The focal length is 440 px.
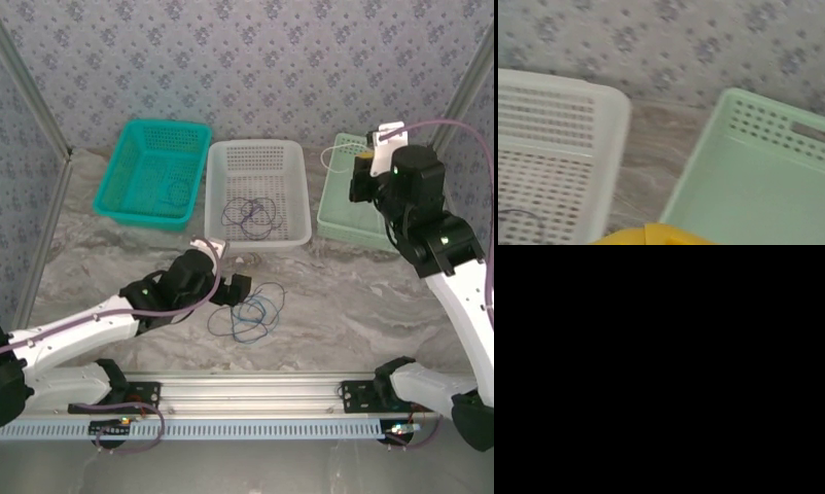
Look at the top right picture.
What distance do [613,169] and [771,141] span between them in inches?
9.70

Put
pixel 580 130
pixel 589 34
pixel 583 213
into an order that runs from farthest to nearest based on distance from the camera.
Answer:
pixel 589 34 → pixel 580 130 → pixel 583 213

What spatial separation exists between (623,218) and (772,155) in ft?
0.724

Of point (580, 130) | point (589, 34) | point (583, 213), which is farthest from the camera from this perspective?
point (589, 34)

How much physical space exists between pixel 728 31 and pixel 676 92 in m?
0.139

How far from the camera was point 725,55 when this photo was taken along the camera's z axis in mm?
617

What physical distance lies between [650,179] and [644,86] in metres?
0.161

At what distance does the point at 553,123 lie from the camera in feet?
1.879

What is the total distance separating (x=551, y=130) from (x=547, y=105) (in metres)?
0.041

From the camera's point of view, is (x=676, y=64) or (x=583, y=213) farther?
(x=676, y=64)

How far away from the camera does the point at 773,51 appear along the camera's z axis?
23.70 inches

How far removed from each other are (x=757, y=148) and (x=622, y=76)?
0.732ft

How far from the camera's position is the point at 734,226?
21.54 inches

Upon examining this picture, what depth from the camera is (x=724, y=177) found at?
59.0 cm

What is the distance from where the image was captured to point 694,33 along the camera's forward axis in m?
0.595

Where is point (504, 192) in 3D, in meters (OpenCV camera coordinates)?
(-0.195, 0.086, 0.550)

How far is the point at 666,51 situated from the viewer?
24.59 inches

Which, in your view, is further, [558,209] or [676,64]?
[676,64]

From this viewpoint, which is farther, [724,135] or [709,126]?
[724,135]

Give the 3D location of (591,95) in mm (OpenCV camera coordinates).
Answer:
(-86, -33, 543)

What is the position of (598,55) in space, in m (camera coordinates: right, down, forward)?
(-0.093, -0.100, 0.646)

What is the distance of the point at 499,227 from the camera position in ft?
1.704

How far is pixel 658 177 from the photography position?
23.17 inches
